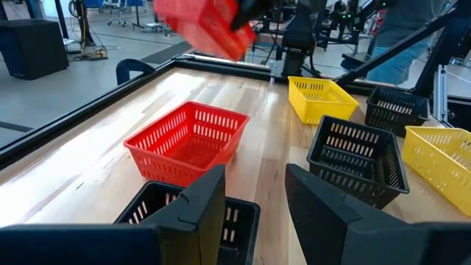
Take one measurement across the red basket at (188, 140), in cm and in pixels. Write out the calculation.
True size ≈ 16.5 cm
Edges: (140, 171), (238, 113)
Apparent size = √((238 - 140)² + (171 - 113)²) = 114 px
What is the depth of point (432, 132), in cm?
40.6
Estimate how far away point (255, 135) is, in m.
0.44
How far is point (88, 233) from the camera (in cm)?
3.5
